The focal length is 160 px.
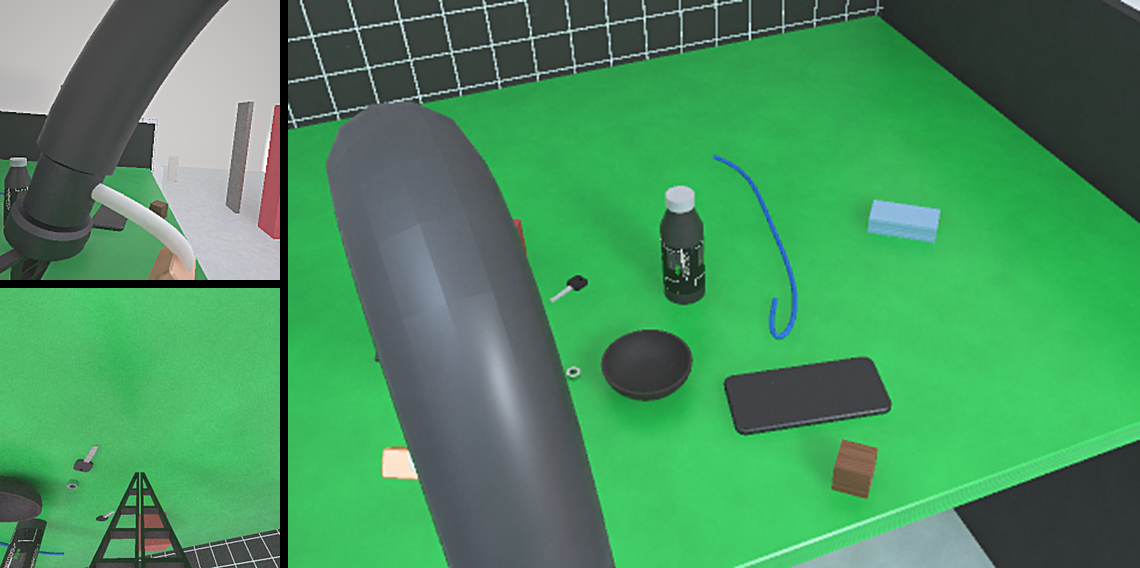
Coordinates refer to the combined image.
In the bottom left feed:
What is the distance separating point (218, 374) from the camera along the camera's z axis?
127 mm

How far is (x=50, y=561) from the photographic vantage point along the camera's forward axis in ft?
1.84

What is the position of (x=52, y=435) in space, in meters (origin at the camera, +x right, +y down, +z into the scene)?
(-0.083, 0.007, 0.154)

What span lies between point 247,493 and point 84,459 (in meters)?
0.31

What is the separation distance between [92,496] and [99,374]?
0.20 meters

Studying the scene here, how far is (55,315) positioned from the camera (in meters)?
0.09

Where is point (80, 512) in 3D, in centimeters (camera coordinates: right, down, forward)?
(-10.6, 15.1, 29.1)

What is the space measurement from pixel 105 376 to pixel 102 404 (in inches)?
1.02

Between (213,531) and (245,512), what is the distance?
0.506 feet

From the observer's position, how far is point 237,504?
0.34m

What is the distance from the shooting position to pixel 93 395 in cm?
12.9

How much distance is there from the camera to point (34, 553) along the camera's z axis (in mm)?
261

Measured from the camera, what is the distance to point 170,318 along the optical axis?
9.8cm

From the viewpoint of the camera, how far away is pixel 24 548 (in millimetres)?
255

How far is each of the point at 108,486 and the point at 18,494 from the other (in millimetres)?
105

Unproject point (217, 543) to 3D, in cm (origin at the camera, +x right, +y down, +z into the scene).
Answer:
(28.9, 43.3, 60.9)

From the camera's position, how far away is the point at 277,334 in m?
0.11
